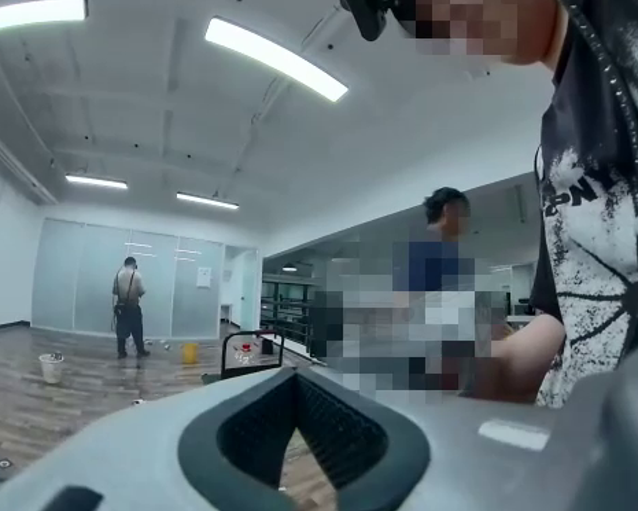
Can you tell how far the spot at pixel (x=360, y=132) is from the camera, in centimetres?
330.2 cm.
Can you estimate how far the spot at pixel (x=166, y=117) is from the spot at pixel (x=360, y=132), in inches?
It's about 129.3 in.
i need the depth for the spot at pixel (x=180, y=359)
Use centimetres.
The camera is 277.2 cm from the spot at pixel (x=180, y=359).
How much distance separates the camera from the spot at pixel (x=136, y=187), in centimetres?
Around 380.7 cm.
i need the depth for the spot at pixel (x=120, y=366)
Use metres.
Roughly 1.903 m.
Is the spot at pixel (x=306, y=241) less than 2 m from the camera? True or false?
false
